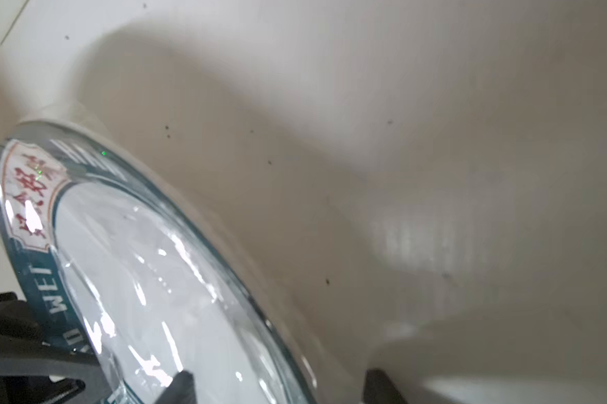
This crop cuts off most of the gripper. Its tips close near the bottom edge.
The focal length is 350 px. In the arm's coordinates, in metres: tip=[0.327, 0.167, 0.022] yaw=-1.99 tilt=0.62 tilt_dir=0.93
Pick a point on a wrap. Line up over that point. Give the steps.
Wrap: at (158, 276)
Spot straight below the gripper: (273, 393)
Gap right in the image ≈ -0.055 m
Gap up in the image ≈ 0.013 m
Image right, in the arm's axes = (cos(yaw), sin(yaw)) = (cos(-1.99), sin(-1.99)) = (-0.407, -0.913)
Image up, in the arm's axes = (-sin(yaw), cos(yaw)) = (0.913, -0.407)
Move = gap right × image right + gap up × image up = -0.055 × (-0.407, -0.913) + 0.013 × (0.913, -0.407) = (0.034, 0.045) m
Target = tip + move = (0.327, 0.167) + (0.034, 0.045) = (0.361, 0.212) m
Distance to move = √(0.034² + 0.045²) = 0.056 m
Lined up to begin with (within 0.02 m)? 0.056 ≥ 0.02, so no
